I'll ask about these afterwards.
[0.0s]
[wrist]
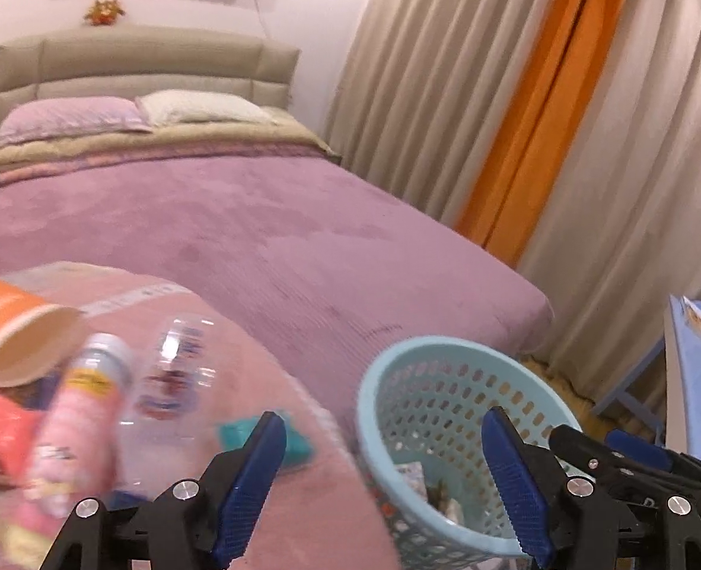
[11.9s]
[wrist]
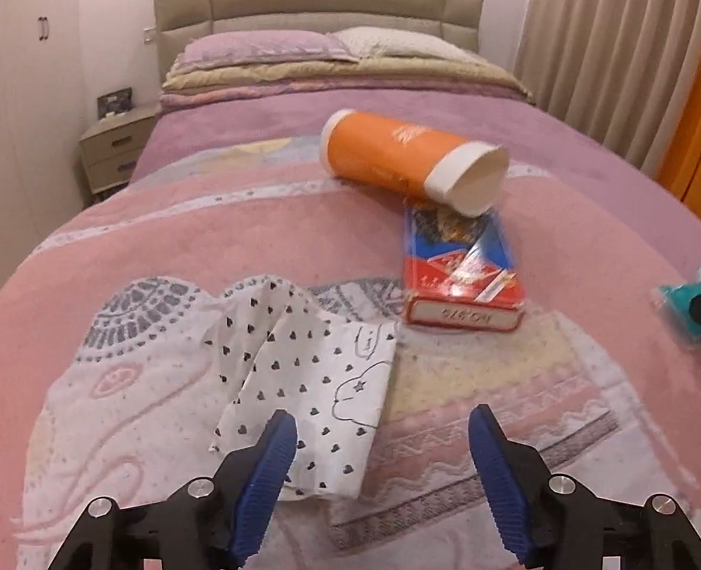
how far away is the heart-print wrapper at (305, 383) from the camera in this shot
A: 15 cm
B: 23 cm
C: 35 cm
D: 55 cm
A: 15 cm
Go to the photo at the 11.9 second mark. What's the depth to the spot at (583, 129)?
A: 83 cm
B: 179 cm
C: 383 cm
B: 179 cm
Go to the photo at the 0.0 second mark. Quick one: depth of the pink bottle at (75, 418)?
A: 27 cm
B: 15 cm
B: 15 cm
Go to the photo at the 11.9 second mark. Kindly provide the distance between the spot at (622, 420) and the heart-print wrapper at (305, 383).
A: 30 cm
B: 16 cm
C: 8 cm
B: 16 cm
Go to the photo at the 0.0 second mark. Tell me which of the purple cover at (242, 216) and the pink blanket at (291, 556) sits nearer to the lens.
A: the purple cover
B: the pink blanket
B: the pink blanket
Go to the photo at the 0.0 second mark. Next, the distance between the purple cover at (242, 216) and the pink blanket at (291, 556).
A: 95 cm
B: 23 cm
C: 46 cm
A: 95 cm
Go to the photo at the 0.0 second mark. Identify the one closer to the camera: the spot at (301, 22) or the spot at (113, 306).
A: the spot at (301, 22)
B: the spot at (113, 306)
B: the spot at (113, 306)
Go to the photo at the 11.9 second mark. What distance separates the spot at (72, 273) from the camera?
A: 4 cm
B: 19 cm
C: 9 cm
B: 19 cm
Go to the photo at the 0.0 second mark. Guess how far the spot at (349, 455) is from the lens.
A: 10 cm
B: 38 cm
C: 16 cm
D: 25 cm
D: 25 cm
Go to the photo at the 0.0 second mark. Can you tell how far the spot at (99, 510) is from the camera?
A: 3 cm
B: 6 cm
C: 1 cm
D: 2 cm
B: 6 cm
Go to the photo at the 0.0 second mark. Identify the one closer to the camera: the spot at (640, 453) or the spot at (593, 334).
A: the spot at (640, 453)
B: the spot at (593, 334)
A: the spot at (640, 453)
